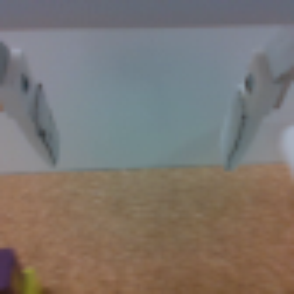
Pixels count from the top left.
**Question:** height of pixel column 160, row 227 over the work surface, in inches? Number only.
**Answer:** 0.0

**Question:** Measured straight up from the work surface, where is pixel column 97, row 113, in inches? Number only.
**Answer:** 2.6

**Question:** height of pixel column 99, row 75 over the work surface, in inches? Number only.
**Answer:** 4.3

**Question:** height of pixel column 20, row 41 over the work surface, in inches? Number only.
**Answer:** 5.8

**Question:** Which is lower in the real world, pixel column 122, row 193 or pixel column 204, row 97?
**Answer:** pixel column 122, row 193

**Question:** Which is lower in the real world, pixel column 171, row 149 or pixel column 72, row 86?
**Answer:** pixel column 171, row 149

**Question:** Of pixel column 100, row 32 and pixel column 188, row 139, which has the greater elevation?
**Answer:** pixel column 100, row 32

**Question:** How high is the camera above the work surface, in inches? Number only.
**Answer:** 12.2

